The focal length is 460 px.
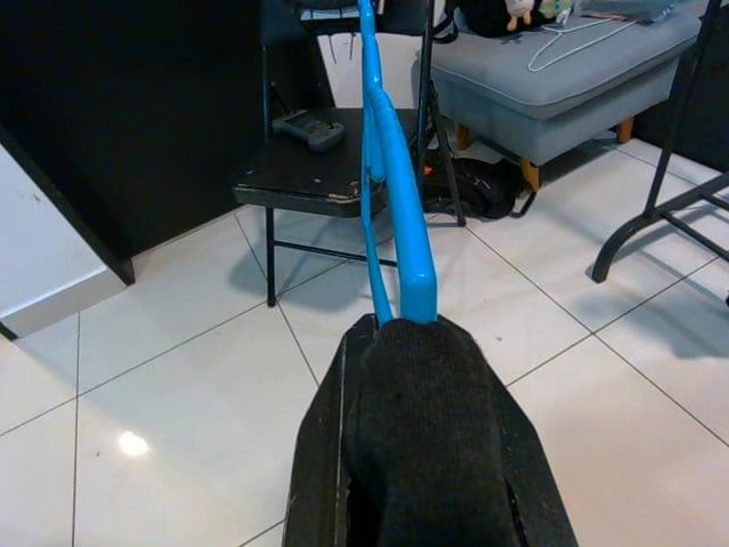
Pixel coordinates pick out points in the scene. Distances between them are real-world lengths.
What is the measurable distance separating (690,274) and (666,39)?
0.56 meters

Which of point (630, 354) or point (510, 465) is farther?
point (630, 354)

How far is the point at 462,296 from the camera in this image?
1118 millimetres

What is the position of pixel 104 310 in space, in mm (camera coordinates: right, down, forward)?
(-772, 108, 1367)

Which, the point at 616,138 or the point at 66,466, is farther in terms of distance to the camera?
the point at 616,138

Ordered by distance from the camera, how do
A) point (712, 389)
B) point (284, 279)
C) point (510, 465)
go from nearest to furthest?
point (510, 465), point (712, 389), point (284, 279)

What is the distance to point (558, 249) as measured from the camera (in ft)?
3.79

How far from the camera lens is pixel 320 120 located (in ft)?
3.35

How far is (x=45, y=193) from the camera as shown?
1177mm

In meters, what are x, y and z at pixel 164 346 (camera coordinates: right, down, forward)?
(-0.523, 0.191, 1.209)

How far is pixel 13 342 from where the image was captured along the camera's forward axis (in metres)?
1.36

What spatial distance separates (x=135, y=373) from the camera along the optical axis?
1166 mm

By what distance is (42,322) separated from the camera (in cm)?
136.8

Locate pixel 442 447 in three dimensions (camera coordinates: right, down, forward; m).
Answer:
(0.010, 0.023, 0.061)

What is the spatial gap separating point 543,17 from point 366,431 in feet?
4.54

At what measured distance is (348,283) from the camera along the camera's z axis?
122.8 centimetres

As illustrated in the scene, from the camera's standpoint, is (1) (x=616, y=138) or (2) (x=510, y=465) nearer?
(2) (x=510, y=465)

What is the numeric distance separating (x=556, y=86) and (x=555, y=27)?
0.27 metres

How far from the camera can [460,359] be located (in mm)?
69

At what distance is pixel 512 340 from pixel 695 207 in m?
0.61

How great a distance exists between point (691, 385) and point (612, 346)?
5.76 inches

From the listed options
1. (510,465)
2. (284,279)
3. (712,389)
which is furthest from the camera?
(284,279)

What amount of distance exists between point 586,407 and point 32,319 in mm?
1477
